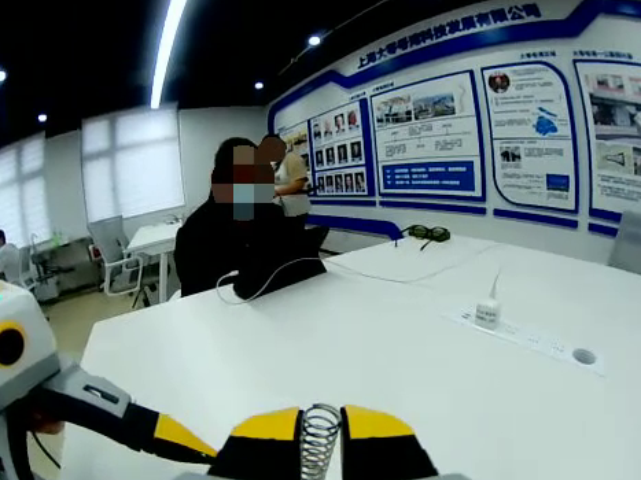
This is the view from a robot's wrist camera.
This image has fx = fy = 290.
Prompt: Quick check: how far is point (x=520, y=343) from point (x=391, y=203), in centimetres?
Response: ~263 cm

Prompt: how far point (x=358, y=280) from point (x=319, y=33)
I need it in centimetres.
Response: Approximately 359 cm.

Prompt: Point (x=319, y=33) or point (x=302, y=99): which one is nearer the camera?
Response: The closer one is point (x=319, y=33).

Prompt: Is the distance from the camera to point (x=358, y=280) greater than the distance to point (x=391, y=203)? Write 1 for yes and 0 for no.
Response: 0

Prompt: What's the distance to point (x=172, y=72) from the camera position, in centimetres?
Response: About 323 cm from the camera.

